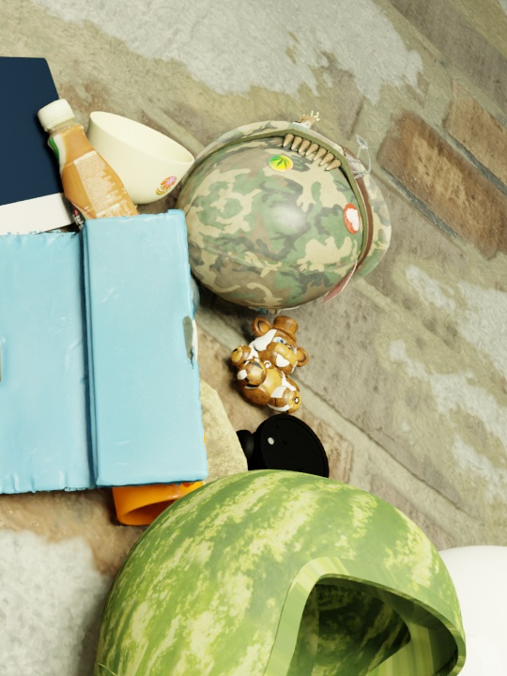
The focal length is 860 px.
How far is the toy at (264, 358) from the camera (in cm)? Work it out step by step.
Endpoints: (278, 315), (278, 413)
True size ~ 10.4 cm
Apparent size = 413 - 315 = 98 px
Depth = focal length * true size / apparent size = 860 * 10.4 / 98 = 91.3 cm
